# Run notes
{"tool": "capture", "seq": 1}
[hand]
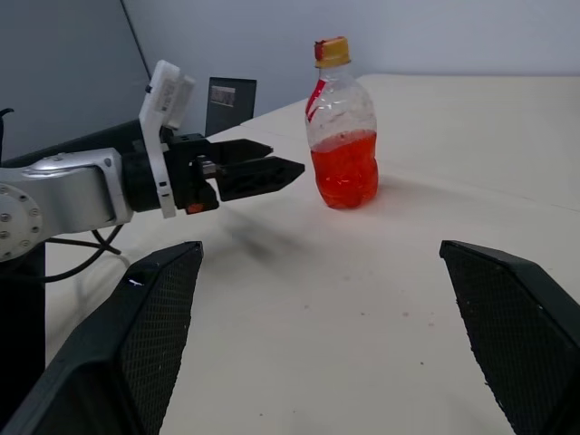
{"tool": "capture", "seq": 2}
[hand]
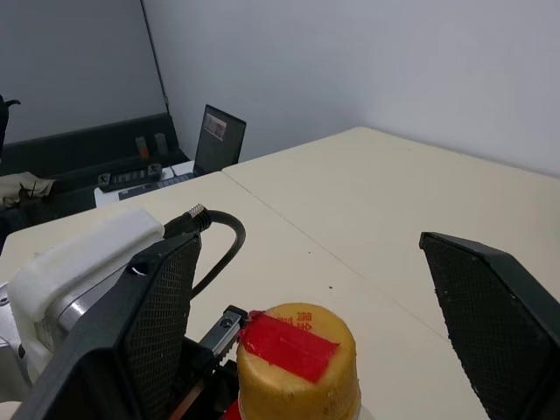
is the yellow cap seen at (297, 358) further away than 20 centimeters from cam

nope

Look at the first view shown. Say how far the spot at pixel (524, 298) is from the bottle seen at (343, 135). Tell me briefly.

Roughly 26.9 centimeters in a straight line.

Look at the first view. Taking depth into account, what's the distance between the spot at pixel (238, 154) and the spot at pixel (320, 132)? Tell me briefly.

roughly 8.0 centimeters

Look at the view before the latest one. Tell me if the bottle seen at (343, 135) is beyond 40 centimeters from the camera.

nope

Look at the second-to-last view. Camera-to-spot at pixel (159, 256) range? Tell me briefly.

Somewhere near 8.4 centimeters.

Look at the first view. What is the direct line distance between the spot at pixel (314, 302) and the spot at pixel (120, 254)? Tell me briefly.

The distance is about 23.7 centimeters.

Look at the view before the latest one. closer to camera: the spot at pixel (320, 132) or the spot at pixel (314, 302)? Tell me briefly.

The closer one is the spot at pixel (314, 302).

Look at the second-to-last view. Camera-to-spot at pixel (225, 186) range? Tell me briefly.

Around 29.8 centimeters.

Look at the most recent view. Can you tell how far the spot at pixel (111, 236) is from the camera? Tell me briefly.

Roughly 12.1 centimeters from the viewpoint.

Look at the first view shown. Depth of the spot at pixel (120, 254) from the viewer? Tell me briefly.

It's roughly 39.4 centimeters from the lens.

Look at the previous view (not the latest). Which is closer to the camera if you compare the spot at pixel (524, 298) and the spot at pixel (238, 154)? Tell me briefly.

The spot at pixel (524, 298) sits closer.

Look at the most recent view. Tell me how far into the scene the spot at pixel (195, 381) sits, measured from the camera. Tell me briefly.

It's 12.8 centimeters away.

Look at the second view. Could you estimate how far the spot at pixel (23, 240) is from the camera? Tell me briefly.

Approximately 56.5 centimeters.

